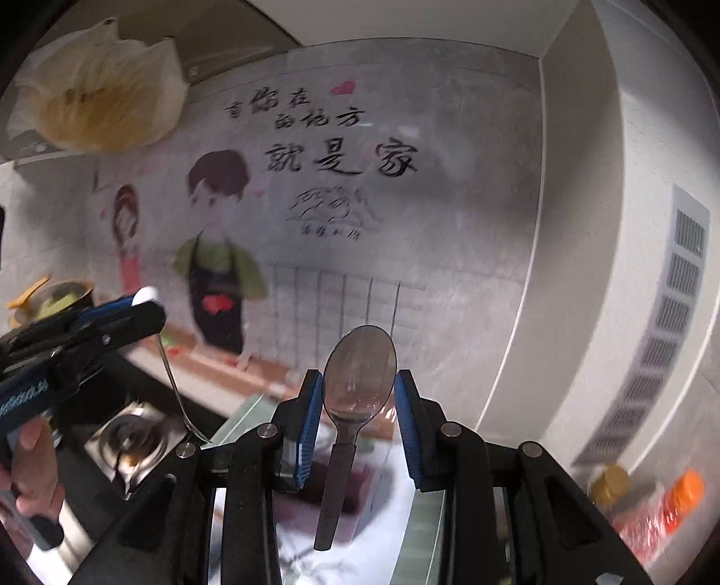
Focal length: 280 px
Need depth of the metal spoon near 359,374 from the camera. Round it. Close to 0.13 meters.
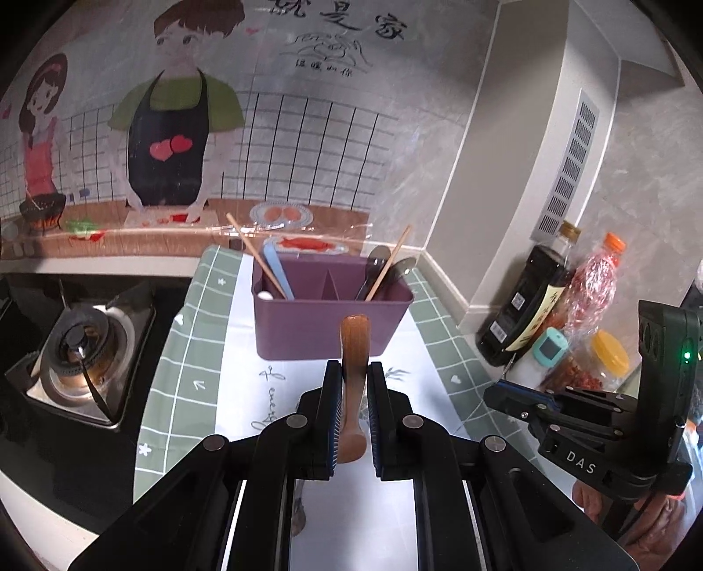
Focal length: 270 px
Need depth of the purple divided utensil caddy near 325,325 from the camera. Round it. Close to 0.31 meters.
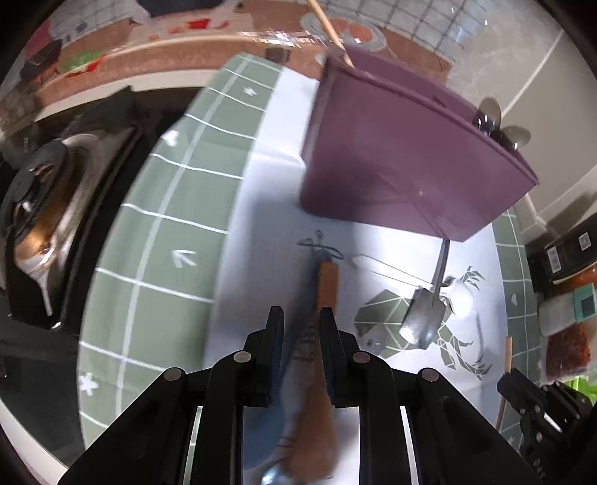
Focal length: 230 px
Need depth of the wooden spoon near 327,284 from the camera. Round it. Close to 0.15 meters.
